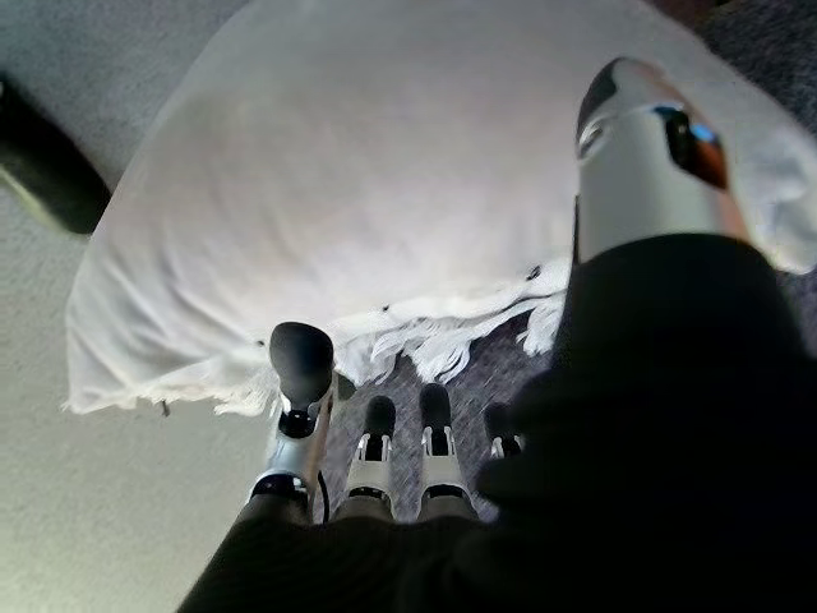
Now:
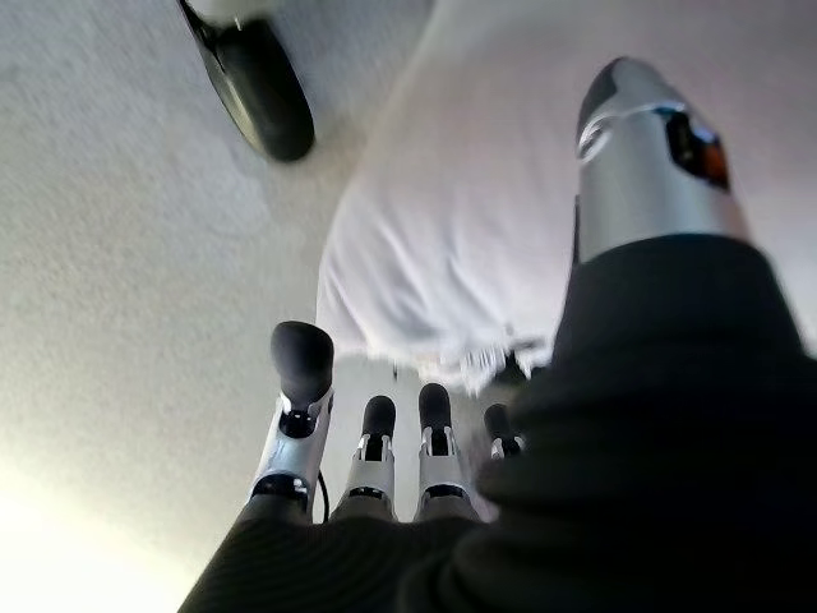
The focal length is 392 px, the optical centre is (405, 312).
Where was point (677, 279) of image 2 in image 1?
on the gripper
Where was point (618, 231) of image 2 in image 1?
on the gripper
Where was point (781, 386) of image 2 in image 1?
on the gripper
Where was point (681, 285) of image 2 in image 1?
on the gripper
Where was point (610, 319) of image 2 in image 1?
on the gripper
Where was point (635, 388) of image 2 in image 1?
on the gripper
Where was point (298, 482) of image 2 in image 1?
on the gripper
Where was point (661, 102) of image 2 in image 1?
on the gripper
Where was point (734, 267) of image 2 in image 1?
on the gripper
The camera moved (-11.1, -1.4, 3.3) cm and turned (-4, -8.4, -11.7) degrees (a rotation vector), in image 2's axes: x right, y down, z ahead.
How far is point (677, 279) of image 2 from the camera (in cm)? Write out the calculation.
Same point in image 1: it moves with the camera, so can't triangulate
Depth by eye ≈ 4.5 cm
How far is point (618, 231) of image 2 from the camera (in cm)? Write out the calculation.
Same point in image 1: it moves with the camera, so can't triangulate
Depth by eye ≈ 5.3 cm
